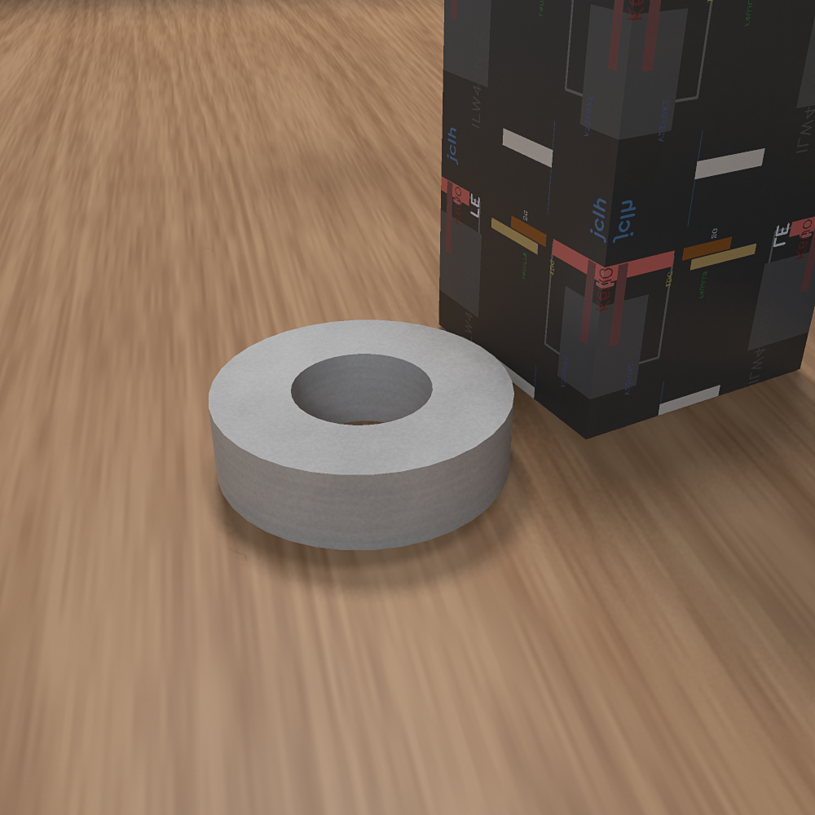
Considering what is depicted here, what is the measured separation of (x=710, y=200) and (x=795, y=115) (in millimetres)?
27

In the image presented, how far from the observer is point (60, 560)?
7.97 inches

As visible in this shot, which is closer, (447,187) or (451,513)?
(451,513)

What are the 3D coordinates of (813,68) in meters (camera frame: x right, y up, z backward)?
(0.090, 0.075, -0.219)

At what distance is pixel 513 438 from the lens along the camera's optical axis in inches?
9.48

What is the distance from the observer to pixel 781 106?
0.719 feet

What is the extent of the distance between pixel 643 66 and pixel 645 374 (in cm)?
7.4

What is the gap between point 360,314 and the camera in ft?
0.982

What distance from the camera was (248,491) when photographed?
20.8cm

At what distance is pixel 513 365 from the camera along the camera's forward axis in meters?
0.260

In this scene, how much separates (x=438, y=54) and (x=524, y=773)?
52.6 cm

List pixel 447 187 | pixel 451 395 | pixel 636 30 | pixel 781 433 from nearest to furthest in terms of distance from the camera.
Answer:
pixel 636 30 → pixel 451 395 → pixel 781 433 → pixel 447 187

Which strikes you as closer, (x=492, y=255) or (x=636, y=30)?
(x=636, y=30)

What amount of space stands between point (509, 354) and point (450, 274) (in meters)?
0.033

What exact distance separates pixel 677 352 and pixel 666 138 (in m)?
0.055

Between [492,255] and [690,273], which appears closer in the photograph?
[690,273]

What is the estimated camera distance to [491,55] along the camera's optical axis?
234 mm

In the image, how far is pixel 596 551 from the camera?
205mm

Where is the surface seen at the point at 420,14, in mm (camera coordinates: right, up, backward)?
(9, 286, -721)

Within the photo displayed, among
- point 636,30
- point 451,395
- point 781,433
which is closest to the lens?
point 636,30

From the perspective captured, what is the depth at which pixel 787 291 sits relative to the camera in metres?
0.251

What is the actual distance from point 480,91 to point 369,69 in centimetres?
35.4

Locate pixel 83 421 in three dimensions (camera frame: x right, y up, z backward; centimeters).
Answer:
(-8.1, -0.4, -24.8)
